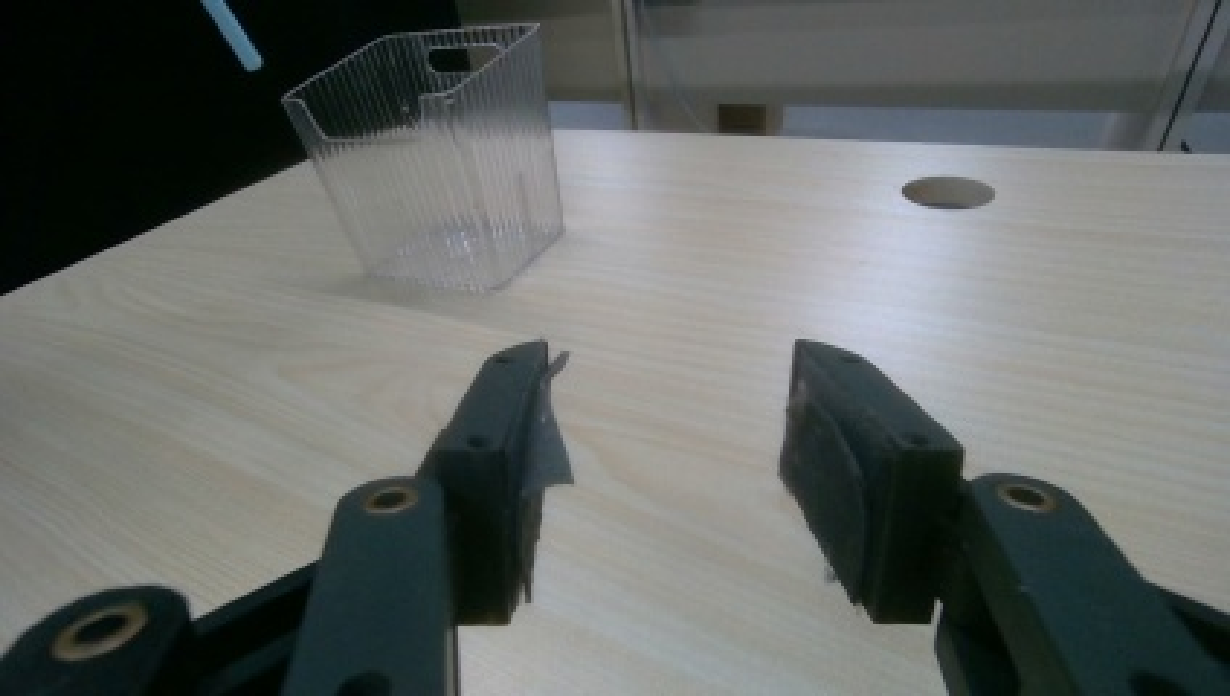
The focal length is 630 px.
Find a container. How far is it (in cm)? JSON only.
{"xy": [471, 123], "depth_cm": 29.3}
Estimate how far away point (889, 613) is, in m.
0.076
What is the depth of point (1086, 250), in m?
0.304
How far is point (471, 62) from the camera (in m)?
0.354
